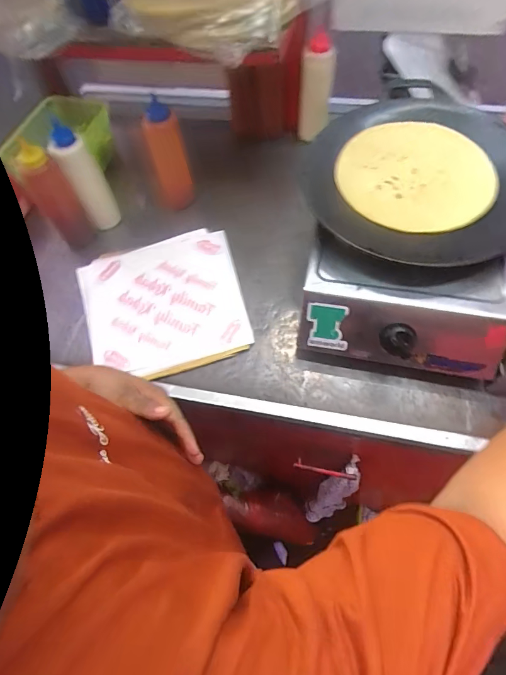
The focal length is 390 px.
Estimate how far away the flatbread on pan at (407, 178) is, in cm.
58.3
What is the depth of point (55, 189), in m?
0.68
